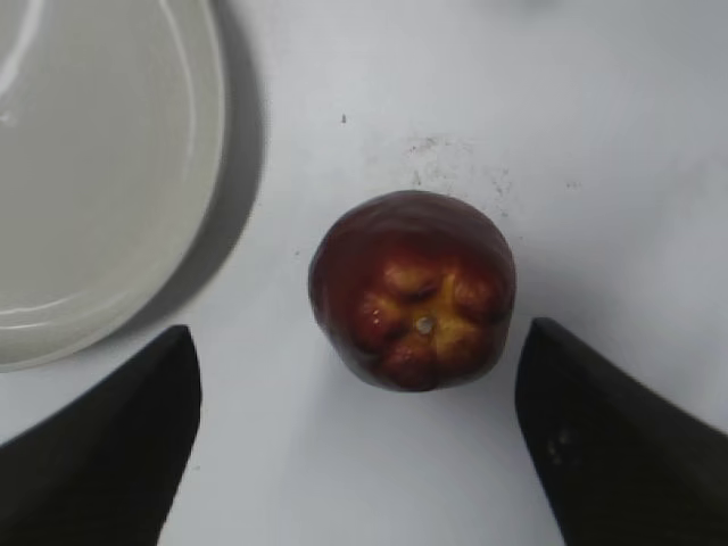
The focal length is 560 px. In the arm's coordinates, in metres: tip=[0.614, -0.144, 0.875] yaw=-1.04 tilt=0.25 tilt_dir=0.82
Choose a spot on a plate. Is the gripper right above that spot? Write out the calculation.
Plate: at (112, 85)
Going straight down, the gripper lands at: (368, 318)
Error right in the picture ≈ -0.071 m
Error up in the picture ≈ 0.063 m
Picture right, in the arm's axes = (cos(yaw), sin(yaw)) = (cos(-1.04), sin(-1.04)) = (0.506, -0.862)
Picture up, in the arm's axes = (-sin(yaw), cos(yaw)) = (0.862, 0.506)
Move = error right · picture right + error up · picture up = -0.071 · (0.506, -0.862) + 0.063 · (0.862, 0.506) = (0.018, 0.093) m
Target = tip + move = (0.614, -0.144) + (0.018, 0.093) = (0.632, -0.051) m
Length of the move = √(0.018² + 0.093²) = 0.095 m
Lined up (within 0.02 m)? 0.095 ≥ 0.02, so no
